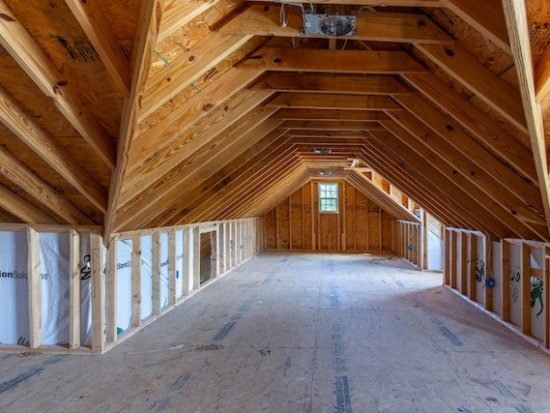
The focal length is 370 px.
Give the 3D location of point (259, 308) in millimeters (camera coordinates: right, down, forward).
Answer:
(-226, 1495, 5488)

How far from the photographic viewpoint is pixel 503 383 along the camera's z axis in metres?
2.99

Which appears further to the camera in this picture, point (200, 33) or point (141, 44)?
point (200, 33)

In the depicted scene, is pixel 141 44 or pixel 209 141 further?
pixel 209 141

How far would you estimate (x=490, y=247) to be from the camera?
517 centimetres

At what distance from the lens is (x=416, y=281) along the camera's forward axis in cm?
751

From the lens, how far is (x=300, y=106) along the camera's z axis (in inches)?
155

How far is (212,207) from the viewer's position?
6.38 meters

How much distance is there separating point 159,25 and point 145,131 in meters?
1.09

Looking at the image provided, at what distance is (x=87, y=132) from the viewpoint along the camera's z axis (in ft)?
8.20

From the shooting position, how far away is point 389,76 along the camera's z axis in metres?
3.47

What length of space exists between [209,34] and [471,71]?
5.68ft

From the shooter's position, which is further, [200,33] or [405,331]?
[405,331]

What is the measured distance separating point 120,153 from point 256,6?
1373mm

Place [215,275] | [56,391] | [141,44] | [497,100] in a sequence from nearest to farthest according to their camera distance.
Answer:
[141,44] → [497,100] → [56,391] → [215,275]

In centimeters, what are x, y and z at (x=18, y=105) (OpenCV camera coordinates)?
(-165, -65, 244)

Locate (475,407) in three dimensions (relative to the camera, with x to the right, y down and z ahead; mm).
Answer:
(1420, 1427, 2606)

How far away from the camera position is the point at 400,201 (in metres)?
9.67

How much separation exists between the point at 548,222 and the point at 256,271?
21.2ft

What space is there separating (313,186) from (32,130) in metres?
11.7

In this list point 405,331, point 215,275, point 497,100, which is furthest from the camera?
point 215,275

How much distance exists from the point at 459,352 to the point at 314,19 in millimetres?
3365

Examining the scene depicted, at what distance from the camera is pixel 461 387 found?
9.58 ft
